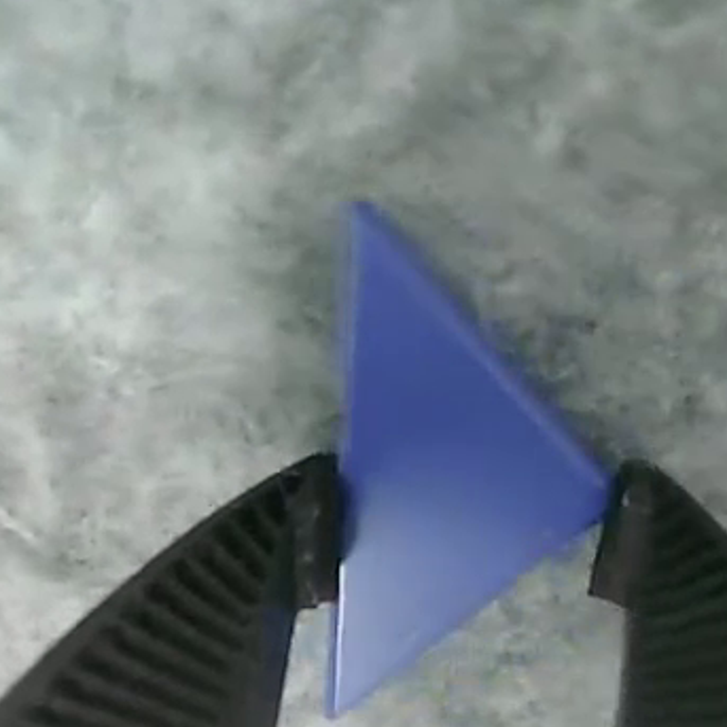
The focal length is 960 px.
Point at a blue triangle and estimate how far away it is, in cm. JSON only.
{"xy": [469, 484], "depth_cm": 11.5}
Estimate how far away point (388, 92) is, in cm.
11.0
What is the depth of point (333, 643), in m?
0.123
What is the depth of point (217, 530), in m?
0.106
